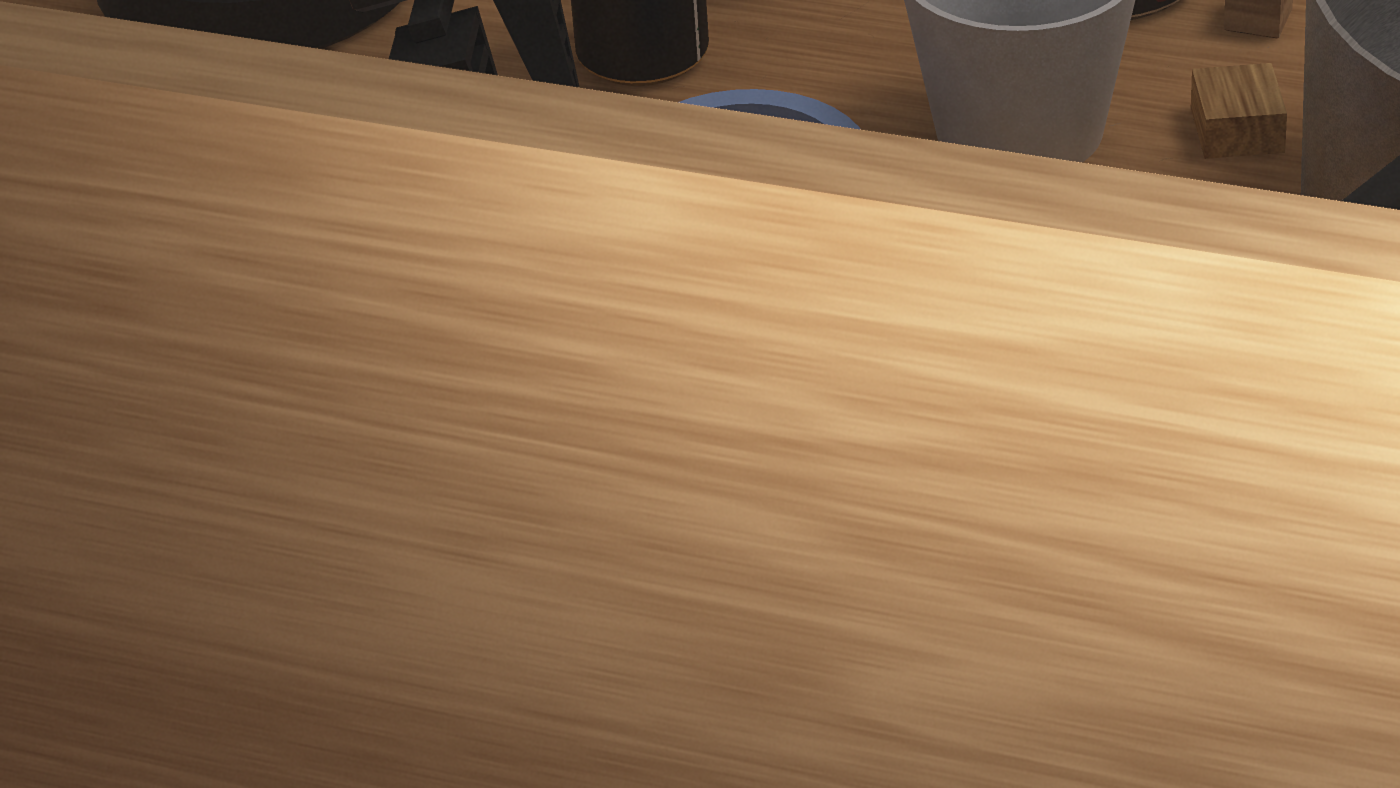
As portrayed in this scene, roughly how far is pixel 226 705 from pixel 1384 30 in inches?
27.36

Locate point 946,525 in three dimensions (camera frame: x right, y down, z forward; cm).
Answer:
(4.6, 2.4, 67.0)

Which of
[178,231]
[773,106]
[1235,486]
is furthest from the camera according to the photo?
[773,106]

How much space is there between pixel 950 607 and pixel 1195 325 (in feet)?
0.29

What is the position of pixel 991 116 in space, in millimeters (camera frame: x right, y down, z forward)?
(108, -102, 1328)

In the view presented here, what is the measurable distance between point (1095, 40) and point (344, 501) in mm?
642

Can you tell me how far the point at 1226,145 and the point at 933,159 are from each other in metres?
0.73

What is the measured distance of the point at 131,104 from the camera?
0.67m

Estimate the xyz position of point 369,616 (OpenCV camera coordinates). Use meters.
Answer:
(-0.068, 0.046, 0.739)

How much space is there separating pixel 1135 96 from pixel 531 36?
1.368 ft

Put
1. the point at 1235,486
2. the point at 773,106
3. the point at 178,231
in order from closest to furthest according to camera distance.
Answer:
1. the point at 1235,486
2. the point at 178,231
3. the point at 773,106

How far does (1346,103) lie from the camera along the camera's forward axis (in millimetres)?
1218

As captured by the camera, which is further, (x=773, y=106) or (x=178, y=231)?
(x=773, y=106)

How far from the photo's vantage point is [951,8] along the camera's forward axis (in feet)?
4.49

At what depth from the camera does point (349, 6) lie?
143.8 centimetres

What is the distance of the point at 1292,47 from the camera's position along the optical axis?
1.41 metres

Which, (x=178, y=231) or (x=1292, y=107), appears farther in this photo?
(x=1292, y=107)

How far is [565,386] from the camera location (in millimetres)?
680

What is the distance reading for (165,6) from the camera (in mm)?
1428

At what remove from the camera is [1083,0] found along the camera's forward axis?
136.6cm

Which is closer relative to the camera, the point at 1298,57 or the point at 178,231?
the point at 178,231

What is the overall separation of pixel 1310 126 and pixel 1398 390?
65.8 cm

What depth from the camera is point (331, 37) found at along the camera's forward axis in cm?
144.1
